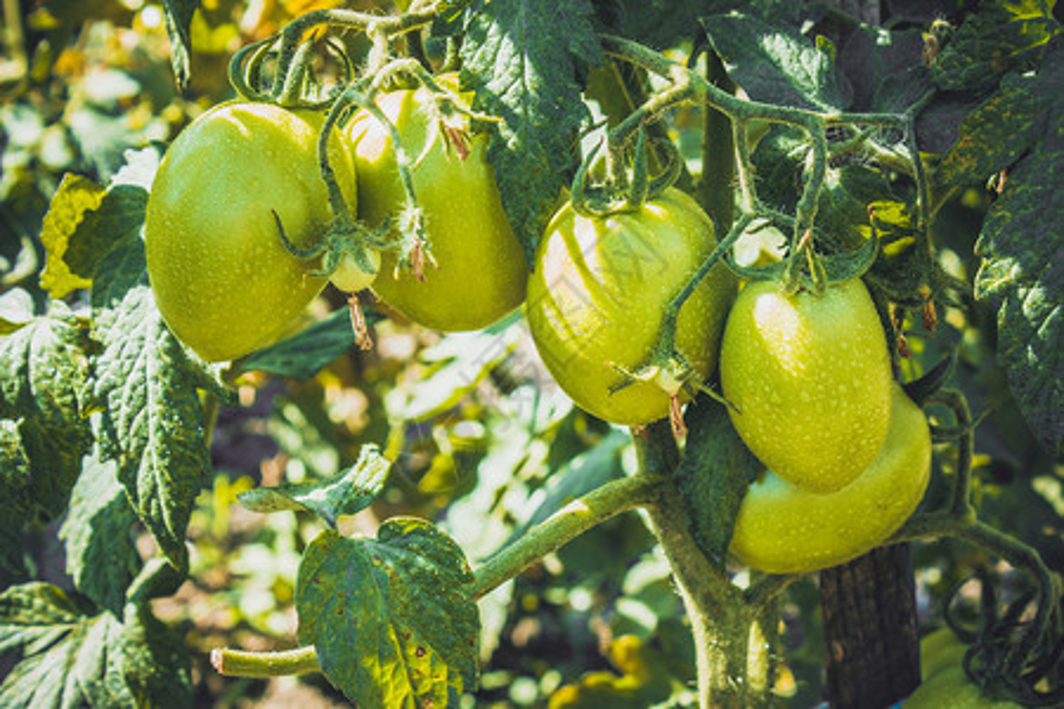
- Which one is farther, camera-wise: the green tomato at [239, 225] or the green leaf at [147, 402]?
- The green leaf
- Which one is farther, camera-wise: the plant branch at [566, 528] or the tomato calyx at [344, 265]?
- The plant branch
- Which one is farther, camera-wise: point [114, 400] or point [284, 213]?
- Point [114, 400]
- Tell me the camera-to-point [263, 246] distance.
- Roughly 382 millimetres
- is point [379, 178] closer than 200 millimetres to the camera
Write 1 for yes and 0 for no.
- 0
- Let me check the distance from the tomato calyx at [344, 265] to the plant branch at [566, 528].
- Roughly 111 millimetres
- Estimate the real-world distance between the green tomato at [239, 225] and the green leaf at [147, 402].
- Roughly 94 millimetres
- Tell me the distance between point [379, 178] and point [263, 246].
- Roughly 36 millimetres
